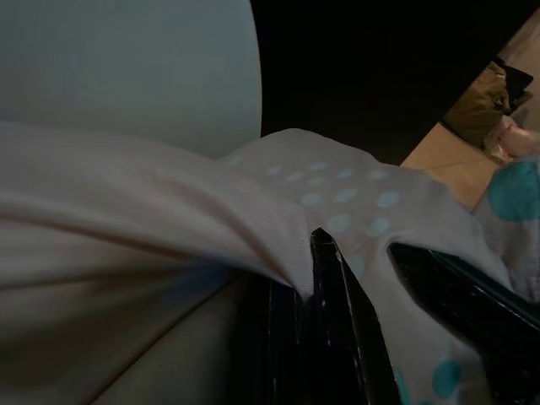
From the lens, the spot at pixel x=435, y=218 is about 0.148 m away.
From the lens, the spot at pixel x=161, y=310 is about 0.090 m away.
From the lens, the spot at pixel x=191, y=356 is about 0.082 m away.
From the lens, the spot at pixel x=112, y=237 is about 0.082 m away.
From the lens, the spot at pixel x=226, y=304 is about 0.085 m away.
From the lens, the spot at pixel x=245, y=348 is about 0.071 m away.
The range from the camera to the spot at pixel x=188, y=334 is 0.085 m.
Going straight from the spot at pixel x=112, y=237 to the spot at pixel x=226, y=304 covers 0.032 m.
